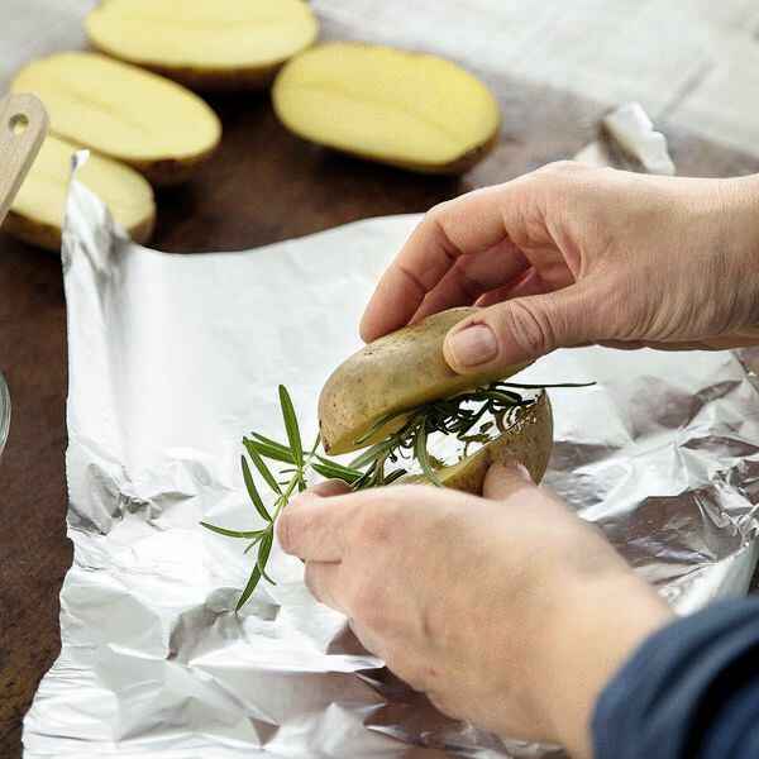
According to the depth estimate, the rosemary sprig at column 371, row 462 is 58 cm from the camera.
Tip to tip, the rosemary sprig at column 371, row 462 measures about 13 cm.
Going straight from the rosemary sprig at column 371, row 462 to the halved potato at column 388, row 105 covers 24 cm.
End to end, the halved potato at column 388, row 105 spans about 10 cm.
